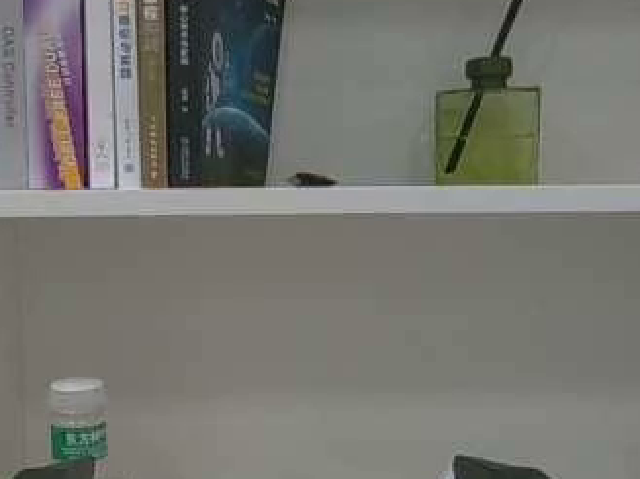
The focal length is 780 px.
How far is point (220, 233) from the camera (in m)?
0.751
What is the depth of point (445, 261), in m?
0.765
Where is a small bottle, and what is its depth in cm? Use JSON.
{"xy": [500, 147], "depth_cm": 68.9}
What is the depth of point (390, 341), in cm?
77.5
